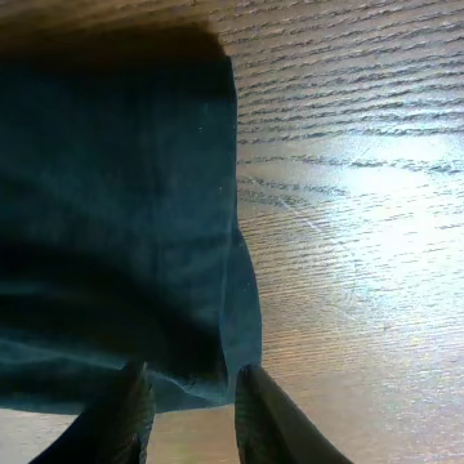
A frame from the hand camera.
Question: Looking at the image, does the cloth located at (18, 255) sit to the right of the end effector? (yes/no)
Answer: No

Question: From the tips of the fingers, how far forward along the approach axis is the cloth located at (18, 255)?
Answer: About 5.8 cm, forward only.

